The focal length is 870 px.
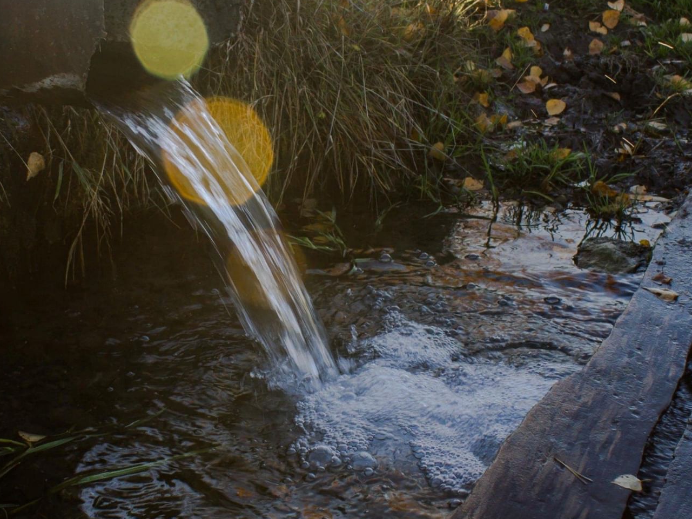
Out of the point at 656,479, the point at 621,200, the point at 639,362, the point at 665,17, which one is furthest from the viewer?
the point at 665,17

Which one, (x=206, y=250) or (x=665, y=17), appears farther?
(x=665, y=17)

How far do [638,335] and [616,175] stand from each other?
4.22 ft

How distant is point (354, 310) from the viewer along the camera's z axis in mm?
2822

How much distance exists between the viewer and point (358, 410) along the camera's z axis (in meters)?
2.34

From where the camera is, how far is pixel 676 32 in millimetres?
4508

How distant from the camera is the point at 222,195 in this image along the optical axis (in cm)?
281

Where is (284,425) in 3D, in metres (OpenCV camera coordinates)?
(-0.16, 0.43, 2.29)

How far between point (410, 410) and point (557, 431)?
407mm

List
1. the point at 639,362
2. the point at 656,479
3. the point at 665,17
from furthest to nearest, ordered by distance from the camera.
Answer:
the point at 665,17 > the point at 639,362 > the point at 656,479

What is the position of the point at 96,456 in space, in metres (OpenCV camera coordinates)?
(-0.61, 0.48, 2.16)

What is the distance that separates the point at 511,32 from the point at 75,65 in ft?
9.20

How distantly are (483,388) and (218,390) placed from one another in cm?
73

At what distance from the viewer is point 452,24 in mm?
3917

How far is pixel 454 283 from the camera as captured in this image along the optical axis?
9.71ft

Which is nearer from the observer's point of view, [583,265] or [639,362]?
[639,362]

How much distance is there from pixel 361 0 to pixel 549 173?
106cm

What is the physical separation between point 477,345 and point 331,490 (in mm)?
753

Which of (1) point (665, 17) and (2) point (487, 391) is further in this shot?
(1) point (665, 17)

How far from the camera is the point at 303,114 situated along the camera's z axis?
3360mm

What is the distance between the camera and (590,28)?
4602mm

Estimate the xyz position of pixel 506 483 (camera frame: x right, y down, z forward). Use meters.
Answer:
(0.35, 0.49, 1.91)

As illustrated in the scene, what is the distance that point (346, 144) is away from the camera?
3.48m
